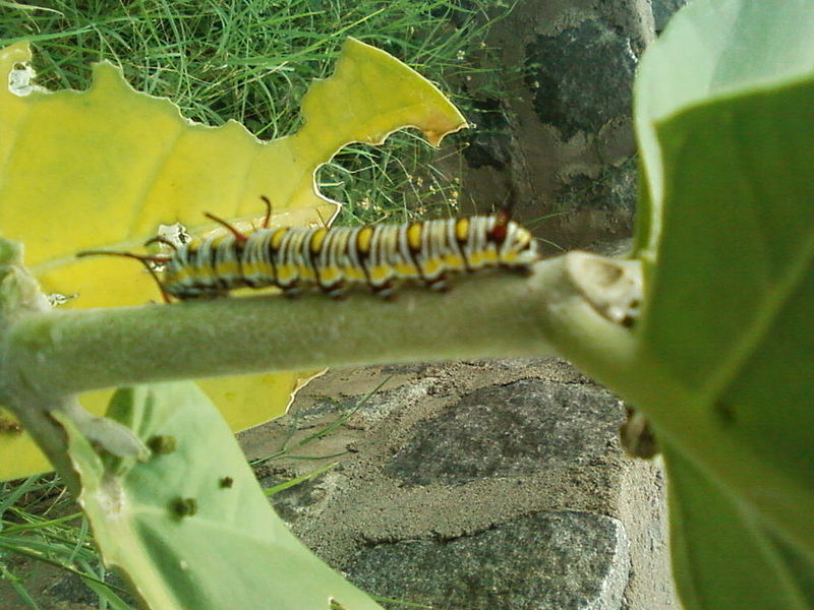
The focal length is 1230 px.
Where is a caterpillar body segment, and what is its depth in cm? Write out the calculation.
Pixel: (339, 258)
Edges: (78, 254), (534, 242)
Size in the image = √((534 - 78)² + (254 - 242)²) = 456 px
Real size ≈ 4.7 cm
Depth = focal length · real size / size in the image = 1230 · 4.7 / 456 = 12.7 cm
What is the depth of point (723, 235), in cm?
9.2
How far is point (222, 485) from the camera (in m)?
0.148
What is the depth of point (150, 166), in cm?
16.0
